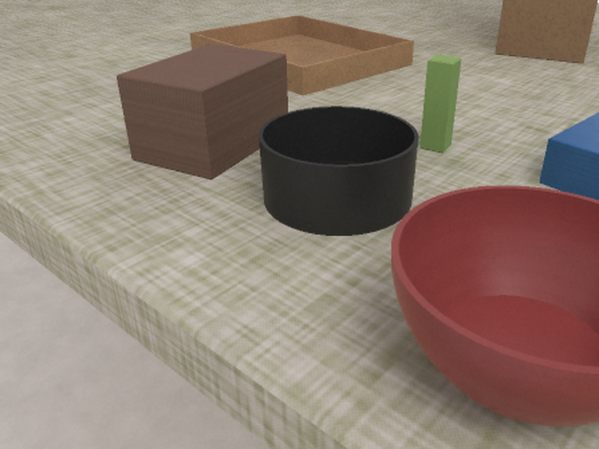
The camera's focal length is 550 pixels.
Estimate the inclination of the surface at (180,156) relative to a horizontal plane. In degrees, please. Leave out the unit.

90

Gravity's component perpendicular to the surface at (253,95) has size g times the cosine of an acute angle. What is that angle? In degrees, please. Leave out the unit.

90

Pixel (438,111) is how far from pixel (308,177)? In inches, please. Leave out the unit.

4.2

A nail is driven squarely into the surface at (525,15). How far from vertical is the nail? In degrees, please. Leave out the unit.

90

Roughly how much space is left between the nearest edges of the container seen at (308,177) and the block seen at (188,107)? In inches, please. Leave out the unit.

1.1

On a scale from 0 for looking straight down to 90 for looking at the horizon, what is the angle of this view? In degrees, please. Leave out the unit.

59

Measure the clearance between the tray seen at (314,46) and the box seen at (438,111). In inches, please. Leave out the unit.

4.4

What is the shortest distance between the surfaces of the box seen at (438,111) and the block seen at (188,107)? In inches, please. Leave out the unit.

3.1

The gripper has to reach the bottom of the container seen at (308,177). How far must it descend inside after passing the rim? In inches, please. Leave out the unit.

1.1

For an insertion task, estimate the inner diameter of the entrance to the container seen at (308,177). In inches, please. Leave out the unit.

2.6

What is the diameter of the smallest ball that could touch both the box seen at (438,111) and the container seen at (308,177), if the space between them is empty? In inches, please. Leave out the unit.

1.5

